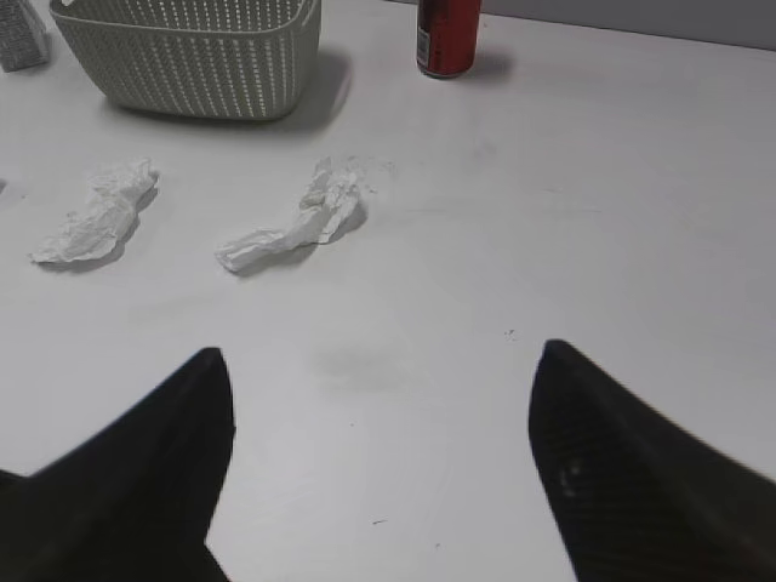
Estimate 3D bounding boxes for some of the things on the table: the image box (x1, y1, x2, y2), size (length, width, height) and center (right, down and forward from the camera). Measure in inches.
crumpled white tissue: [216, 158, 363, 273]; [5.3, 2.0, 1.0]; [-2.4, -2.2, 17.1] in

